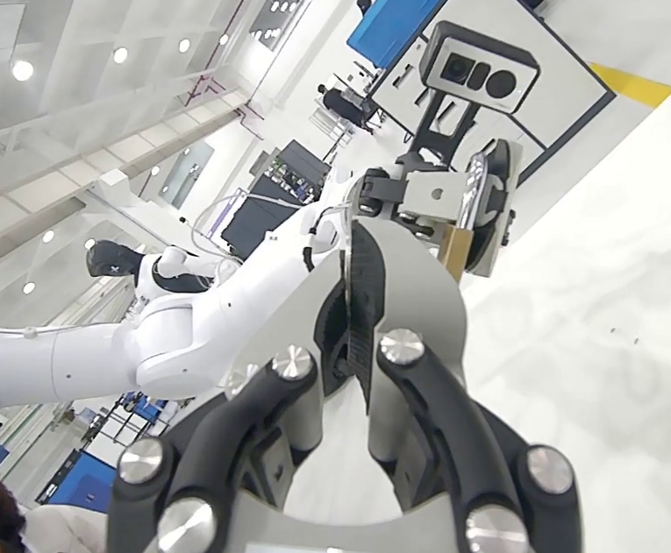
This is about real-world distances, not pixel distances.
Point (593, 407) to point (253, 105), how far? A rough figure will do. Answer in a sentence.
The distance from point (593, 407) to point (253, 105) is 6.6 m.
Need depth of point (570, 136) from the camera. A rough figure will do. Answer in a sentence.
Along the camera's viewing axis, point (570, 136) is 1.9 m out.
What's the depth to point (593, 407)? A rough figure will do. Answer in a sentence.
Point (593, 407) appears at a camera distance of 0.3 m.
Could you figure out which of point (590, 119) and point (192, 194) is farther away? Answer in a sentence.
Between point (590, 119) and point (192, 194), the more distant from the lens is point (192, 194).
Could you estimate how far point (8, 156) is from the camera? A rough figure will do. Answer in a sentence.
Along the camera's viewing axis, point (8, 156) is 4.4 m out.
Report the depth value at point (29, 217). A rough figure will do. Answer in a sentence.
Point (29, 217) appears at a camera distance of 4.5 m.
